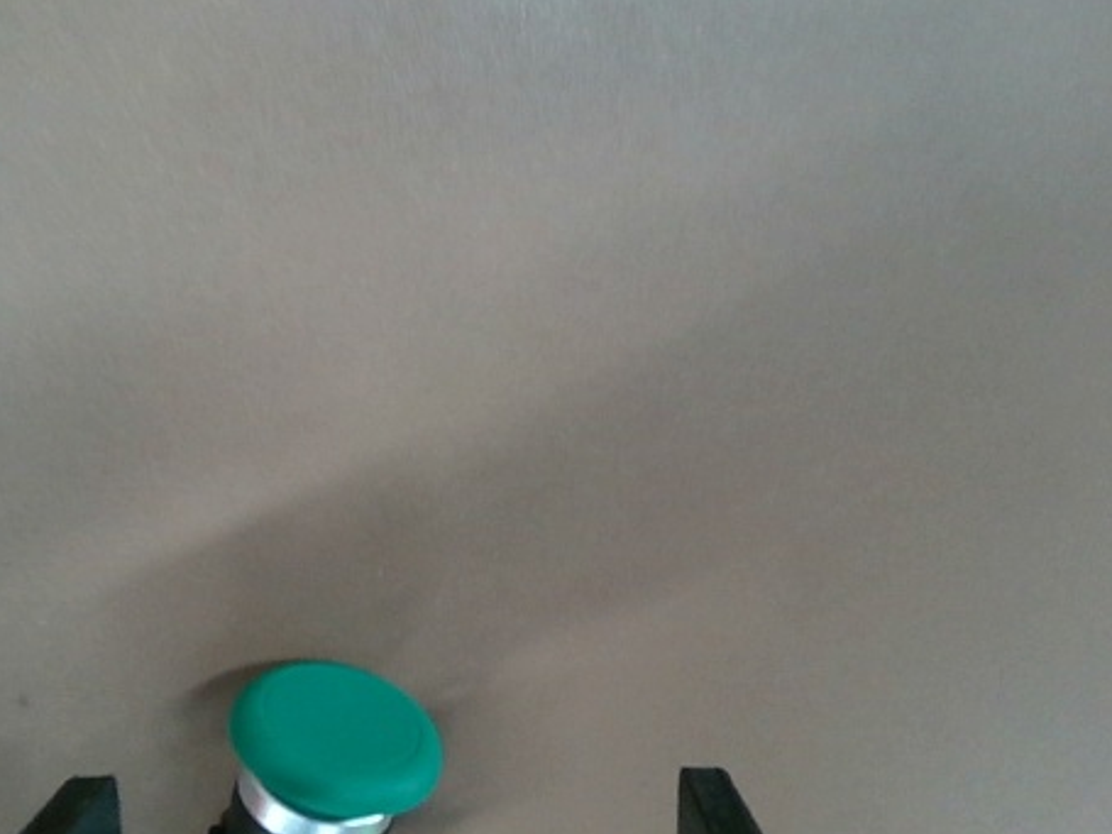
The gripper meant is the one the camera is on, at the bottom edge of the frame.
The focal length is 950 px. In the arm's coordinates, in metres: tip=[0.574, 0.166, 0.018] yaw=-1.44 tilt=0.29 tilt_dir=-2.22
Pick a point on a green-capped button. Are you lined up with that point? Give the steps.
Green-capped button: at (328, 744)
Where the gripper would land: (405, 794)
Offset right in the picture ~ -0.012 m
Offset up in the picture ~ 0.009 m
Picture right, in the arm's axes = (cos(yaw), sin(yaw)) = (cos(-1.44), sin(-1.44)) = (0.130, -0.991)
Picture up, in the arm's axes = (-sin(yaw), cos(yaw)) = (0.991, 0.130)
Move = offset right * picture right + offset up * picture up = -0.012 * (0.130, -0.991) + 0.009 * (0.991, 0.130) = (0.007, 0.013) m
Goal = tip + move = (0.574, 0.166) + (0.007, 0.013) = (0.581, 0.179) m
Distance to move = sqrt(0.007**2 + 0.013**2) = 0.015 m
Lined up (within 0.02 m)? 0.015 < 0.02, so yes
